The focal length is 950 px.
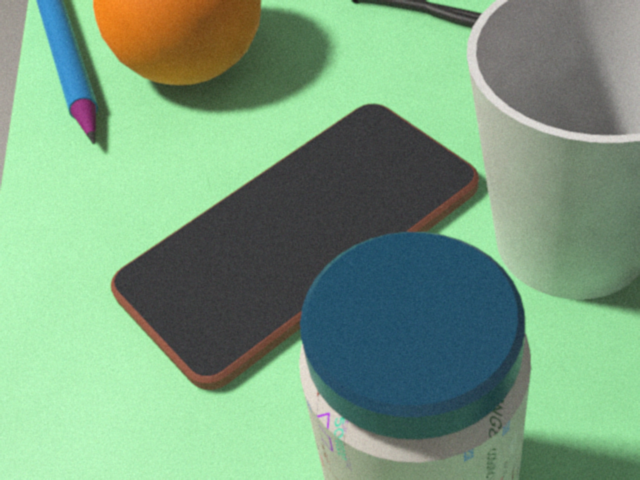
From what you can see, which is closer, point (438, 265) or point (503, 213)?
point (438, 265)

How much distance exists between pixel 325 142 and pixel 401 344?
204mm

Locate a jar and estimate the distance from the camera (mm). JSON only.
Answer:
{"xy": [415, 362], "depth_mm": 228}

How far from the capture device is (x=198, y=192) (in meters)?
0.42

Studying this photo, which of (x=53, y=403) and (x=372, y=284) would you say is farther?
(x=53, y=403)

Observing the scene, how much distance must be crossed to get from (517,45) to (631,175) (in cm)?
7.5

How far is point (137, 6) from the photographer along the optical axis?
0.42 metres

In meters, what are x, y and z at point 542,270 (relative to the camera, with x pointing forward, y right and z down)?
(0.355, 0.083, 0.011)

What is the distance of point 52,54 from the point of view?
1.584 feet

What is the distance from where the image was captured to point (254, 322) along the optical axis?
36.4cm

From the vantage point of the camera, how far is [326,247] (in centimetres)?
38.4

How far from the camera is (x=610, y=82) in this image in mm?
360

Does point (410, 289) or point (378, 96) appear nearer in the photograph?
point (410, 289)

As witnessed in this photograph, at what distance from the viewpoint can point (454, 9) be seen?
477 millimetres

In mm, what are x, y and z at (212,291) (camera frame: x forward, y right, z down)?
(376, -43, 20)

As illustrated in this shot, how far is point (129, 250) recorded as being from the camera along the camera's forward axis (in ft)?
1.33
